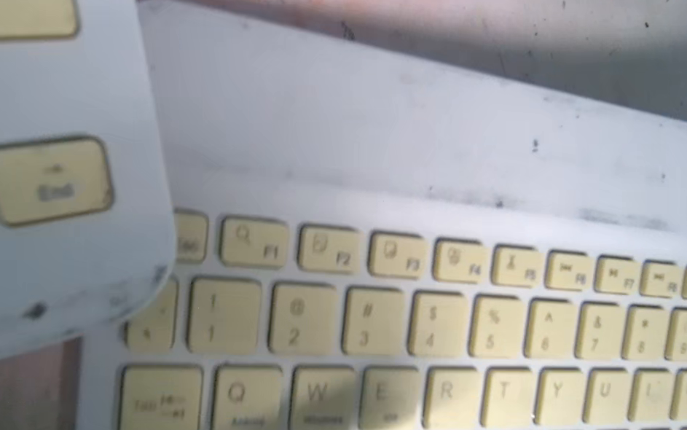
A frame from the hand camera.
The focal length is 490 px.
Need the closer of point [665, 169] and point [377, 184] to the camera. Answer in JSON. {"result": "point [377, 184]"}
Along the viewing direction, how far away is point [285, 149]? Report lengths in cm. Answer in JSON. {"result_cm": 9.1}
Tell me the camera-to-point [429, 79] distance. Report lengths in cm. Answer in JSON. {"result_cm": 10.2}
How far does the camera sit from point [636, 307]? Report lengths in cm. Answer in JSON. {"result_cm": 13.3}
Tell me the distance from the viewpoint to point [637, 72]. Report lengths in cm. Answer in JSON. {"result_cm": 19.2}
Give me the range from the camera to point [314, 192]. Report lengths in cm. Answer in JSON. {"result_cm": 9.4}
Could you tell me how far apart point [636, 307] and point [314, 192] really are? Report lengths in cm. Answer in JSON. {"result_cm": 9.5}
